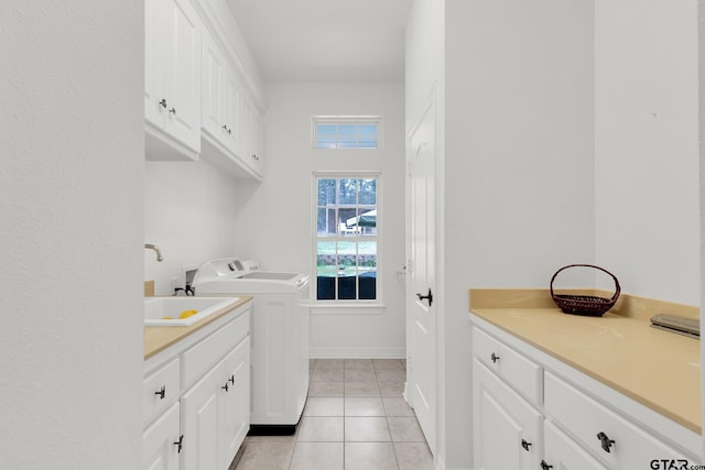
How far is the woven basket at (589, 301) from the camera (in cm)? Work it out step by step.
Edges: (548, 290), (621, 290)
Physical span: about 31.6 cm
Span in the image = 621 - 548 = 73 px
Focal length: about 380 px
Distance from the camera = focal length * physical span / span in the image = 380 * 31.6 / 73 = 164.5 cm
